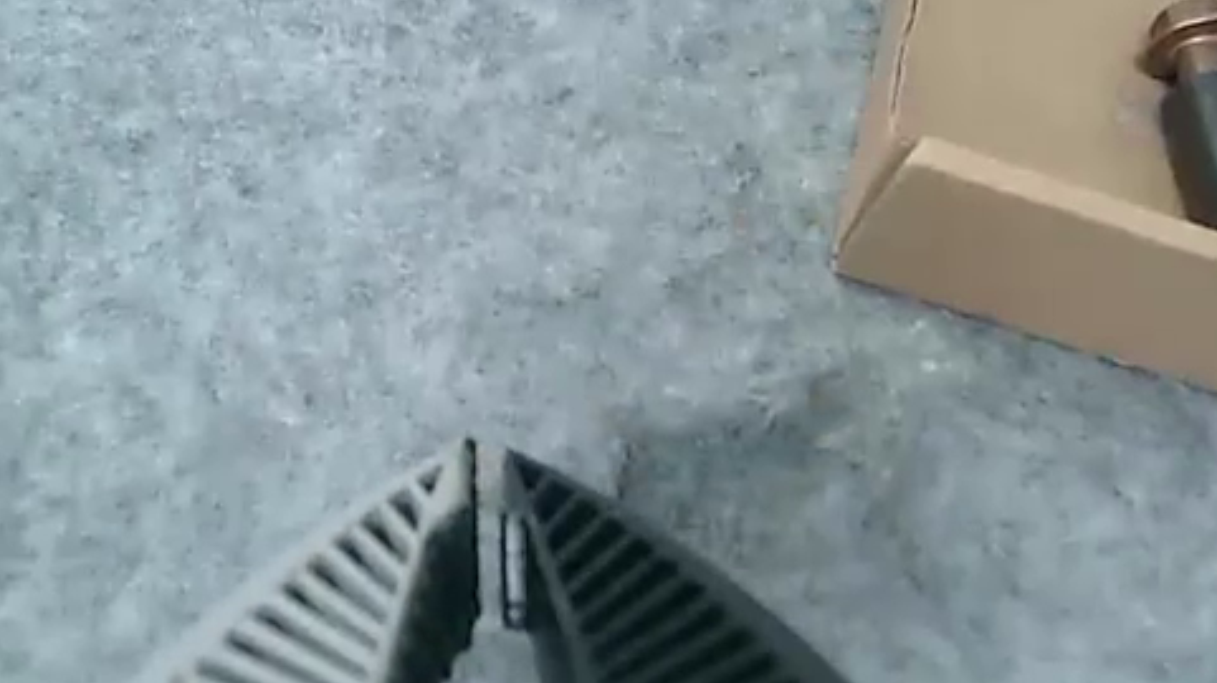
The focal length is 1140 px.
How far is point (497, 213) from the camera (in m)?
0.194
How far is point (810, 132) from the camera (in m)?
0.210
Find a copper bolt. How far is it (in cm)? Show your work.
Pixel: (1195, 36)
Endpoints: (1183, 1), (1203, 72)
Apparent size = √((1203 − 1183)² + (72 − 1)²) = 74 px
Actual size ≈ 1.5 cm
Depth = focal length × actual size / apparent size = 1140 × 1.5 / 74 = 23.1 cm
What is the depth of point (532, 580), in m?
0.114
